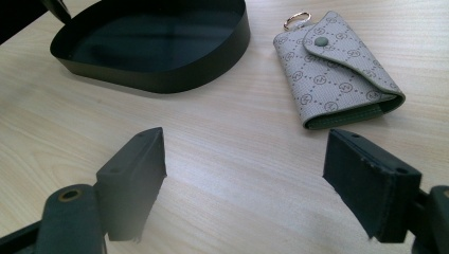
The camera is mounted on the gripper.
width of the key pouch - 62mm
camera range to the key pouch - 156mm
